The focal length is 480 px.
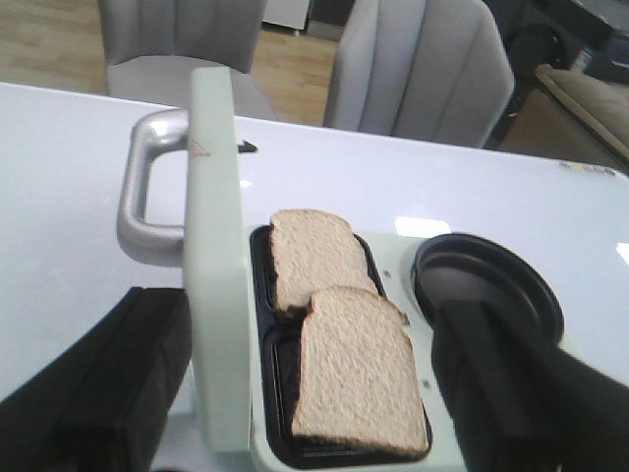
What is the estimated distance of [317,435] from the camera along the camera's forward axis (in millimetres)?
361

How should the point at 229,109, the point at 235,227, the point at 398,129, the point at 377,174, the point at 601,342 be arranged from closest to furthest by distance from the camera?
the point at 235,227 < the point at 229,109 < the point at 601,342 < the point at 377,174 < the point at 398,129

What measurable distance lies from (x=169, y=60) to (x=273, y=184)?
1.046 m

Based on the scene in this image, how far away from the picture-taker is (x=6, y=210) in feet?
1.760

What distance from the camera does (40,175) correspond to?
59.2 centimetres

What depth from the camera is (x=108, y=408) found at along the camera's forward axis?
0.072 m

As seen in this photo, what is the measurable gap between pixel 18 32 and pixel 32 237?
7.959 ft

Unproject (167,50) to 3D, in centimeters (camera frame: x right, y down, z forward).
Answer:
(-47.8, -52.9, 157.2)

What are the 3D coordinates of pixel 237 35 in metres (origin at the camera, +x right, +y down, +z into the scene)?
(-0.248, -0.567, 1.542)

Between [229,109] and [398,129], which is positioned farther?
[398,129]

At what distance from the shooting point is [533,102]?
177.6cm

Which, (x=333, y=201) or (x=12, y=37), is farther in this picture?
(x=12, y=37)

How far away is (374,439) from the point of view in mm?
369

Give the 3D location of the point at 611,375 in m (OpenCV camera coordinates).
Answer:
(0.353, 0.192, 0.578)

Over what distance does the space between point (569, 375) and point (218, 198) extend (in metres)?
0.217

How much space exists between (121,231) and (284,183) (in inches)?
17.38

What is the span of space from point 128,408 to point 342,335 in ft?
1.190

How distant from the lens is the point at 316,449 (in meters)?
0.367

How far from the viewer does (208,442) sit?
0.274 m

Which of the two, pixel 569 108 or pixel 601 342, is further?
pixel 569 108

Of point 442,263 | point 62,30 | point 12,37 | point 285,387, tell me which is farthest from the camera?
point 62,30

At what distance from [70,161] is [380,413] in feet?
1.610

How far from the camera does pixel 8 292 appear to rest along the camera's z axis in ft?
1.519
